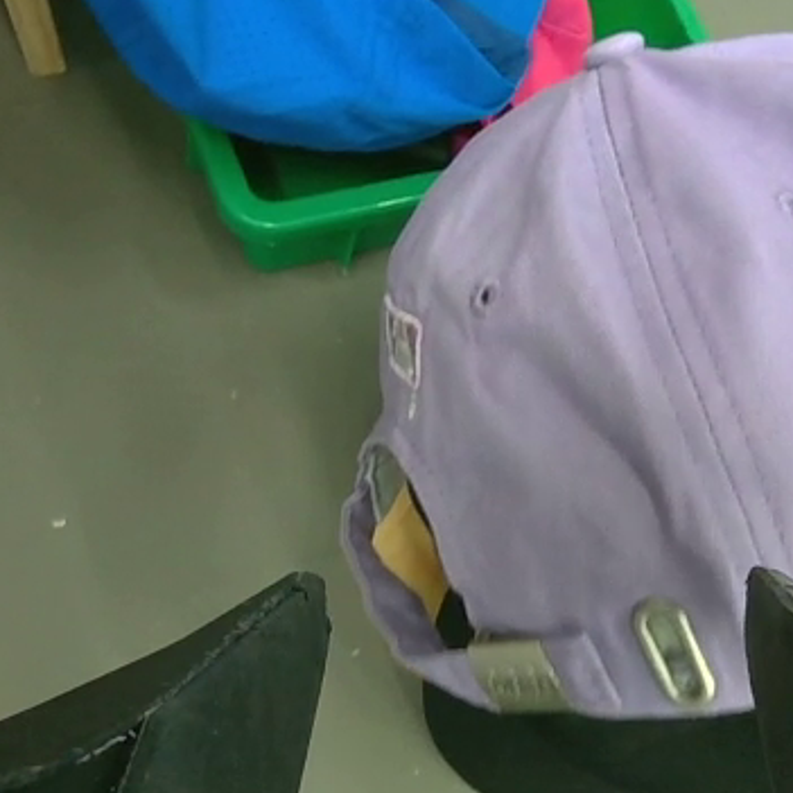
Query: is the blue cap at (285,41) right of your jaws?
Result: No
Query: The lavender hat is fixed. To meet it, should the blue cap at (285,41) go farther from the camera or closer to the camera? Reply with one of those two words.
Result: Closer
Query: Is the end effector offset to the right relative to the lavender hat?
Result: No
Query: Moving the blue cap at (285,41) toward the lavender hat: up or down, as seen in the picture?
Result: Down
